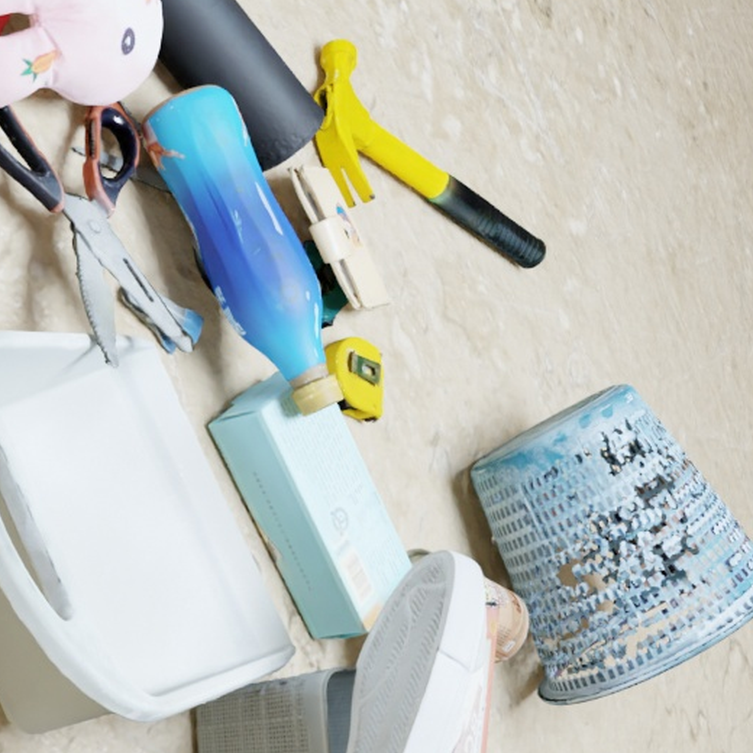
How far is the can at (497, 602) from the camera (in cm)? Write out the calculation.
Opposite edges: (418, 548), (512, 658)
Actual size ~ 10.8 cm
Apparent size = sqrt((512 - 418)**2 + (658 - 548)**2) = 145 px
Focal length ~ 1330 px
Depth = focal length * actual size / apparent size = 1330 * 10.8 / 145 = 99.1 cm
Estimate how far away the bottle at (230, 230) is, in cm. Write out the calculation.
Opposite edges: (173, 96), (322, 410)
Actual size ~ 22.4 cm
Apparent size = sqrt((322 - 173)**2 + (410 - 96)**2) = 348 px
Depth = focal length * actual size / apparent size = 1330 * 22.4 / 348 = 85.6 cm
